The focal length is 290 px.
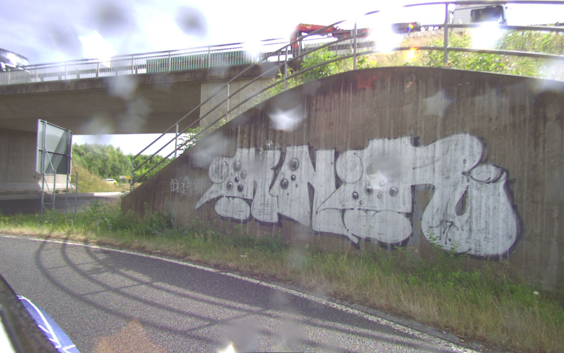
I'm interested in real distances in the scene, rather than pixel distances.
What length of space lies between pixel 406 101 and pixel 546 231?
9.17 feet

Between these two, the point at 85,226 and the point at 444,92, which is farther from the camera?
the point at 85,226

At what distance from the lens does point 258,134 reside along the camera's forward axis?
7.40 metres

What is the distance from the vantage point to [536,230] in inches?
161

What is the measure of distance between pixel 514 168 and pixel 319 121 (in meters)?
3.51

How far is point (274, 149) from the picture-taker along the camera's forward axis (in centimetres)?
713

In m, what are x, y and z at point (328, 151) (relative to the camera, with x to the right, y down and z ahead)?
(1.09, -0.50, 6.30)

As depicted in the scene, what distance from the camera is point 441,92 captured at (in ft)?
16.3

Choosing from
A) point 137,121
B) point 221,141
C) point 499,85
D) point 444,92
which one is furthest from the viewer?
point 137,121

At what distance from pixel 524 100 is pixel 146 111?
16.6 meters

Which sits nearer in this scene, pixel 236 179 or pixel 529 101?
pixel 529 101

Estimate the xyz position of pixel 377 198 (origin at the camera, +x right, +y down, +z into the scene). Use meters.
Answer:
(1.91, 0.42, 5.58)

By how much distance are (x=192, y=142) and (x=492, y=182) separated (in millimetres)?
8096

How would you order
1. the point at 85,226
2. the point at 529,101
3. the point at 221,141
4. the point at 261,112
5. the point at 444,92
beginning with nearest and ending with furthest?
the point at 529,101
the point at 444,92
the point at 261,112
the point at 221,141
the point at 85,226

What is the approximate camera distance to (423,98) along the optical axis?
5205 mm

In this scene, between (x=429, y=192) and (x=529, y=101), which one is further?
(x=429, y=192)

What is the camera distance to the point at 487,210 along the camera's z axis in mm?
4484

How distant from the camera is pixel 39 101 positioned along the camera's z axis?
56.1ft

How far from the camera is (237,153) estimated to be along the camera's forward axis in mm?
7739

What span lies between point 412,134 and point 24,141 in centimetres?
3209

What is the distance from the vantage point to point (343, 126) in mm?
6128

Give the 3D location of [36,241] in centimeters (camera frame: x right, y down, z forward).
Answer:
(-575, 153, 698)

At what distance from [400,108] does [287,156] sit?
2.65 m
